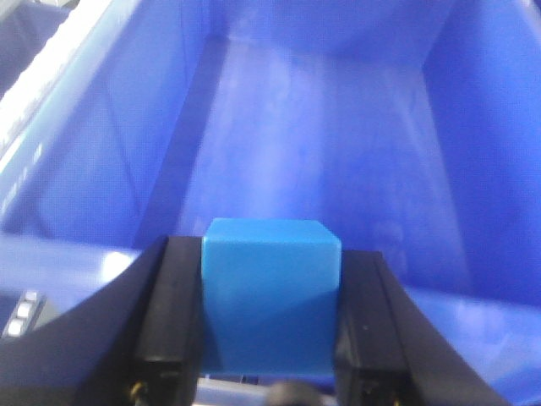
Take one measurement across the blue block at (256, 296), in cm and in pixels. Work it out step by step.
Real size ~ 3.1 cm
Edge pixels: (204, 295), (336, 298)
Size in the image = sqrt((336 - 204)**2 + (298 - 295)**2) = 132 px
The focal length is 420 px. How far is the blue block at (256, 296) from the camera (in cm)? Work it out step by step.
Distance = focal length * real size / size in the image = 420 * 3.1 / 132 = 9.9 cm
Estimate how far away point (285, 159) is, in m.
0.458
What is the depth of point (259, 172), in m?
0.441
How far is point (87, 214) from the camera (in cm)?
27.4
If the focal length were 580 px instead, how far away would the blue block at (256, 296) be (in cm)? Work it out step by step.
Distance = focal length * real size / size in the image = 580 * 3.1 / 132 = 13.6 cm
